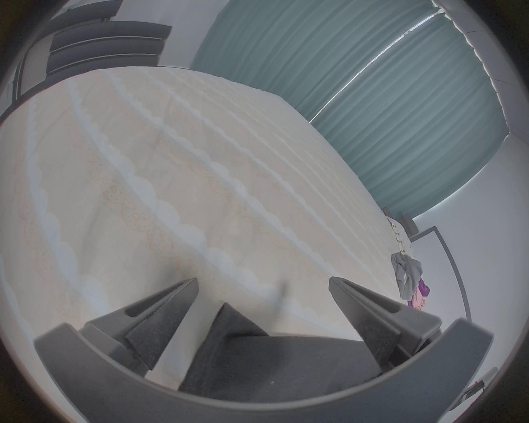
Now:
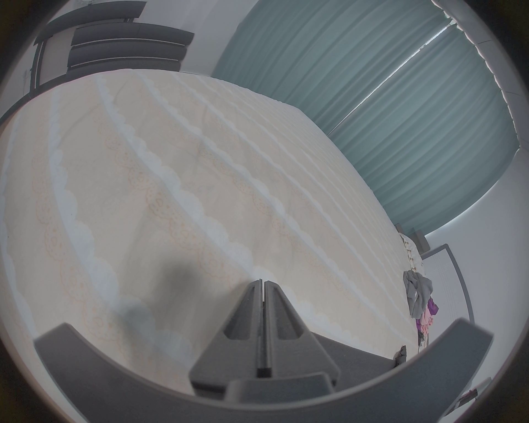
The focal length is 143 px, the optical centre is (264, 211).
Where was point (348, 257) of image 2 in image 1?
[324, 239]
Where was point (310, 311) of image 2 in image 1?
[275, 295]
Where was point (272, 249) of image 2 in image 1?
[229, 230]
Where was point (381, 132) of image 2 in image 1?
[365, 117]
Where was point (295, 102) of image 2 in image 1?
[277, 90]
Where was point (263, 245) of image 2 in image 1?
[218, 226]
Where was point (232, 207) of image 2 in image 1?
[185, 189]
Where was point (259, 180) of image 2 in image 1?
[219, 163]
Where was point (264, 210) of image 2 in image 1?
[223, 192]
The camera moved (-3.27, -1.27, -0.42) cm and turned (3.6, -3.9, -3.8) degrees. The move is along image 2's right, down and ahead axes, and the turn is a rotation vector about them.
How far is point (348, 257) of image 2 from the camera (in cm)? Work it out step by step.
Match in image 1: (324, 239)
Lens distortion: too large to triangulate
Depth ~ 21.4 cm
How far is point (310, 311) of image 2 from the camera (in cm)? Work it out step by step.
Match in image 1: (275, 295)
Lens distortion: too large to triangulate
Depth ~ 12.2 cm
